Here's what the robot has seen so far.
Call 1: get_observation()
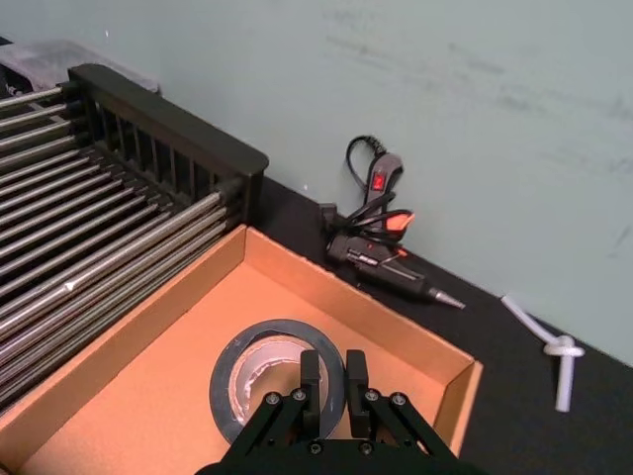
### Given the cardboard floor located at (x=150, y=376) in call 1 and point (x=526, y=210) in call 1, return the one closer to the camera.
The cardboard floor located at (x=150, y=376) in call 1.

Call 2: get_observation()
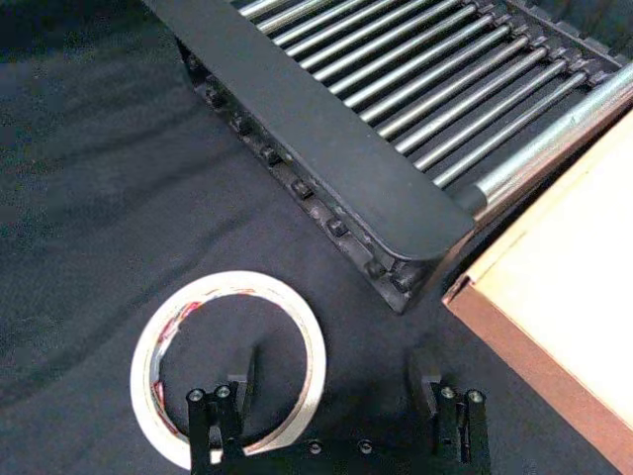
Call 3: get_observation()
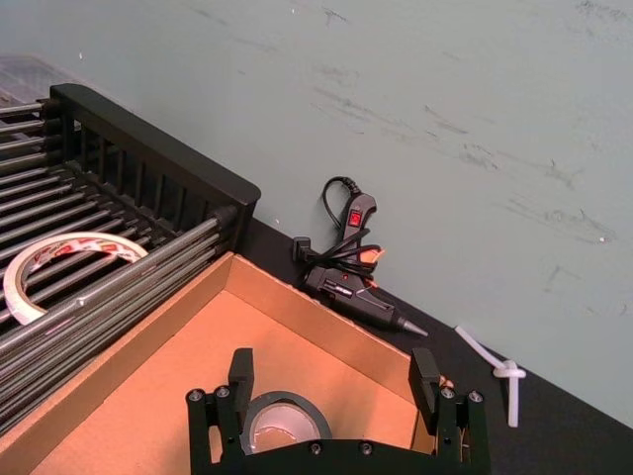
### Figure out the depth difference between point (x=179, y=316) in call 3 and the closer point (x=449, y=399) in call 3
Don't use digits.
Thirteen centimetres.

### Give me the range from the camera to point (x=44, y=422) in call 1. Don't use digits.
Twenty-one centimetres.

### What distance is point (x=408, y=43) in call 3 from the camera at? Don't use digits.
Thirty-one centimetres.

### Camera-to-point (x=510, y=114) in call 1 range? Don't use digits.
Twenty-seven centimetres.

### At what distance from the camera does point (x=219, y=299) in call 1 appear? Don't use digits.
Thirty centimetres.

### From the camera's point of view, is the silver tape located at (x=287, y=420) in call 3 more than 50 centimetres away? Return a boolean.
False

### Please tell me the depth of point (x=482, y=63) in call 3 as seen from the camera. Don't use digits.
Twenty-nine centimetres.

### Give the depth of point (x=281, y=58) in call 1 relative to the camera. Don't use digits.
Thirty-five centimetres.

